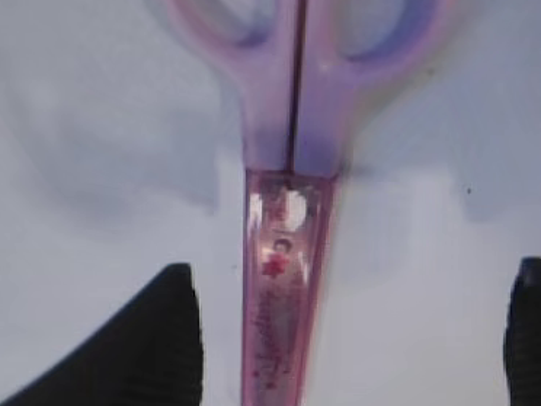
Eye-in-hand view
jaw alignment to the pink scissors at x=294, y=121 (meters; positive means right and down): [-0.010, -0.017]
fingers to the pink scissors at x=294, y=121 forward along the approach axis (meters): 0.029
